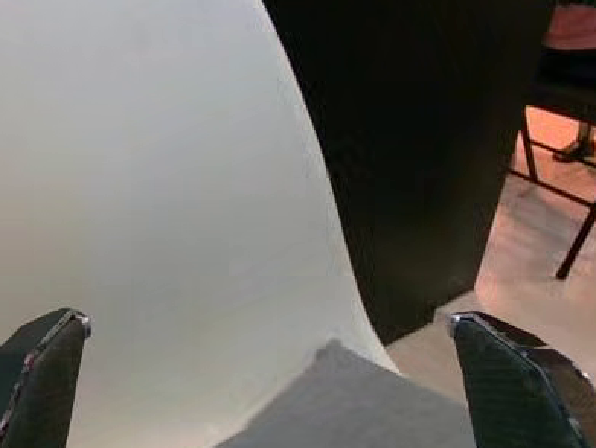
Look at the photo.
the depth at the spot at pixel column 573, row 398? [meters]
0.081 m
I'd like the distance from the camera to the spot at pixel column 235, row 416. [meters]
0.435 m
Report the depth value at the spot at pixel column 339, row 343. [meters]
0.474 m
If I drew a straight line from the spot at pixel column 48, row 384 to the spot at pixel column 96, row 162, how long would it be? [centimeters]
27.1 cm
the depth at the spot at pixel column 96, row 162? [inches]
13.3 in
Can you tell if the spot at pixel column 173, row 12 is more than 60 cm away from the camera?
Nope
